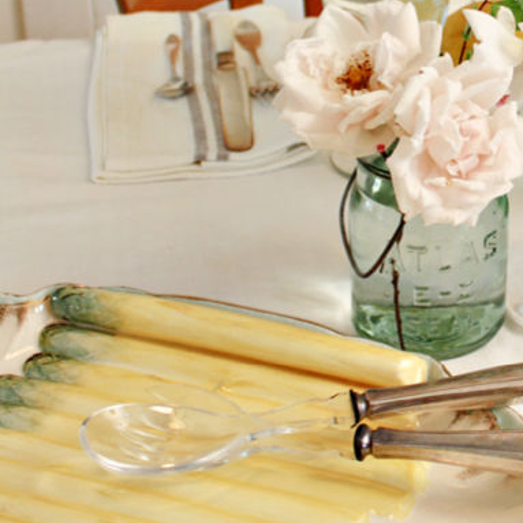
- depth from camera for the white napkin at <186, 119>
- 130.3 cm
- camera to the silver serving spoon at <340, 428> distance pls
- 95.1 cm
